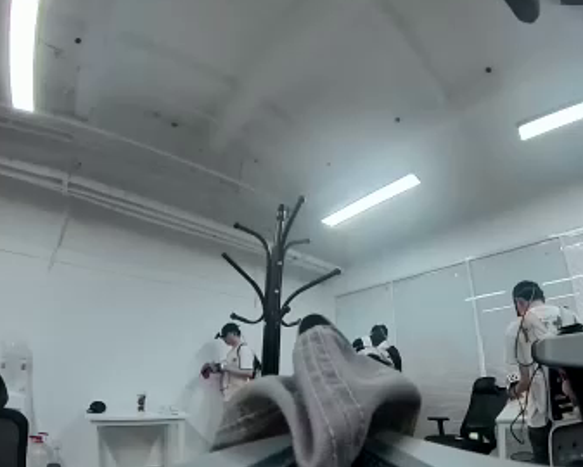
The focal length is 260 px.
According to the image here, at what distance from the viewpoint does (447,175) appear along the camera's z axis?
11.269ft

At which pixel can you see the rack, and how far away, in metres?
[275,263], 0.867 metres

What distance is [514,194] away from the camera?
2.862 metres

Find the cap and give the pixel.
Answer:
(334, 386)

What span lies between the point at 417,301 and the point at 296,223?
228.0 cm

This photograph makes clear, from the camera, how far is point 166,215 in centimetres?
298.7

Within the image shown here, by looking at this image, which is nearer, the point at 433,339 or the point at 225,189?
the point at 433,339

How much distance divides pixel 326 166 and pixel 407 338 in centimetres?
270.2

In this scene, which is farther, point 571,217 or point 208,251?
point 208,251

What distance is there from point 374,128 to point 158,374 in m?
3.865

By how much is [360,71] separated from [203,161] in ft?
7.451

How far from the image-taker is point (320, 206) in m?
4.531

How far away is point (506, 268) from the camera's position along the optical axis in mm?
2551

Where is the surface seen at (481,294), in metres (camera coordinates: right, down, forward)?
(2.342, 0.658, 2.638)

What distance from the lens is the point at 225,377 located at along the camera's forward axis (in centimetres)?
273.0

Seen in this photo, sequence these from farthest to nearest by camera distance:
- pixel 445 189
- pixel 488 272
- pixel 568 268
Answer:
pixel 445 189 > pixel 488 272 > pixel 568 268

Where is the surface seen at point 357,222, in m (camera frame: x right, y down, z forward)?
(1.172, -0.228, 4.681)

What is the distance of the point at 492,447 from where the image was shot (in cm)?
136.4

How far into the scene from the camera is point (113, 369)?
7.703 feet
